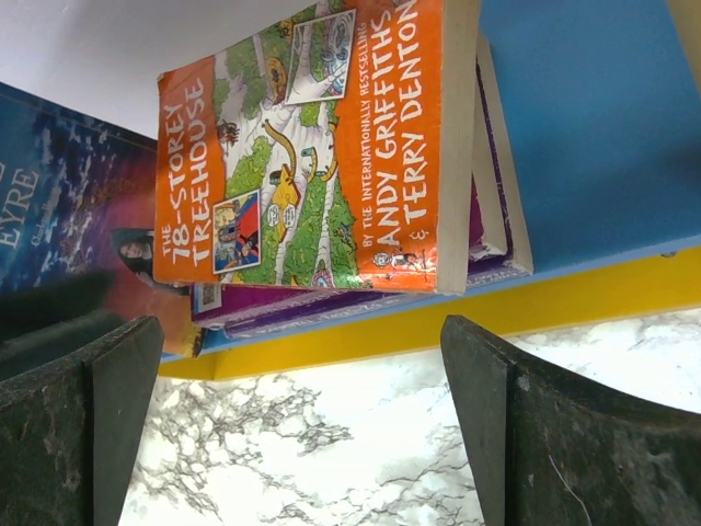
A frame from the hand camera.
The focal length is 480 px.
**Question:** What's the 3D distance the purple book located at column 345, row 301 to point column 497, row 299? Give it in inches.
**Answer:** 6.2 inches or so.

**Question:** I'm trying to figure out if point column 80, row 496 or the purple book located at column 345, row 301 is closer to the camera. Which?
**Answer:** Point column 80, row 496 is closer.

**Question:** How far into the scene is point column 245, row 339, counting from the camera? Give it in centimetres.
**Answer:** Depth: 32.1 centimetres.

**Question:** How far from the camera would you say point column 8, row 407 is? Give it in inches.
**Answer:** Close to 3.0 inches.

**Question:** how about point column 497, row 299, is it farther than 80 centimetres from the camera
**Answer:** nope

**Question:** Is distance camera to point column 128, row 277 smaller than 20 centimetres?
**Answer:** nope

